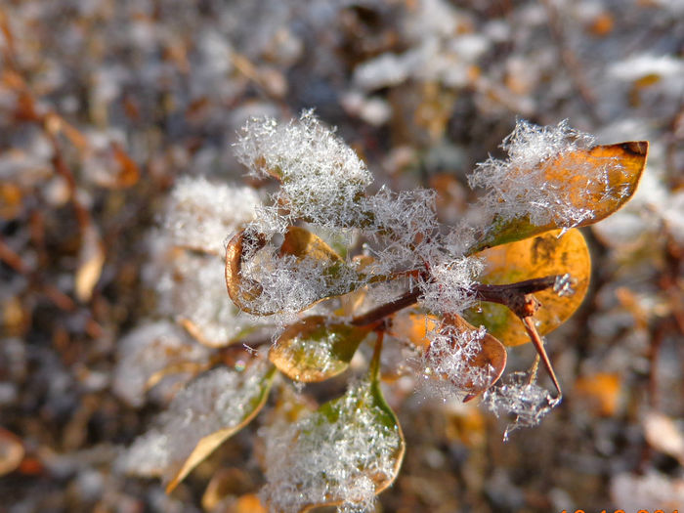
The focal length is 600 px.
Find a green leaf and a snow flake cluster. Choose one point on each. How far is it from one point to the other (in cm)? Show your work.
Green leaf: pixel (578, 190), depth ≈ 5.7 cm
Snow flake cluster: pixel (542, 176), depth ≈ 5.8 cm
Gap in the image plane ≈ 0.3 cm
Depth gap = 5.8 - 5.7 = 0.1 cm
Total distance = sqrt(gap in the image plane^2 + depth gap^2) = sqrt(0.3^2 + 0.1^2) = 0.3 cm
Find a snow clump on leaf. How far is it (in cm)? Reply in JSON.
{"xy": [332, 455], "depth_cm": 6.6}
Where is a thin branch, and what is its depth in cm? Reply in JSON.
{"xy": [541, 351], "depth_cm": 5.6}
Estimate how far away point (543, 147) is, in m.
0.058
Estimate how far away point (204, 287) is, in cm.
8.6
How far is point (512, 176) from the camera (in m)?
0.059
